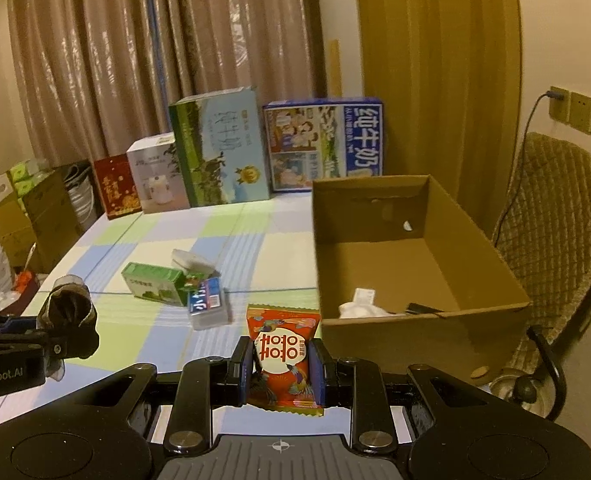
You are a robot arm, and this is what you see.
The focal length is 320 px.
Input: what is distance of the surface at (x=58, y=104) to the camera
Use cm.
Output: In camera coordinates, the surface at (x=58, y=104) has a depth of 143.0 centimetres.
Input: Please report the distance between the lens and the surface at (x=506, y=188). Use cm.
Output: From the viewpoint of this photo, the surface at (x=506, y=188) is 89.3 centimetres away.
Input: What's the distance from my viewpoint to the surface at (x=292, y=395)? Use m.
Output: From where the picture was taken, the surface at (x=292, y=395) is about 0.121 metres away.
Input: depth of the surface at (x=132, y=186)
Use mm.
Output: The surface at (x=132, y=186) sits 767 millimetres from the camera.
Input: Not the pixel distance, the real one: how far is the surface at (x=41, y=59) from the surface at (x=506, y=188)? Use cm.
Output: The straight-line distance between the surface at (x=41, y=59) and the surface at (x=506, y=188) is 238.8 centimetres.
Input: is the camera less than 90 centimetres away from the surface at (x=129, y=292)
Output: Yes.
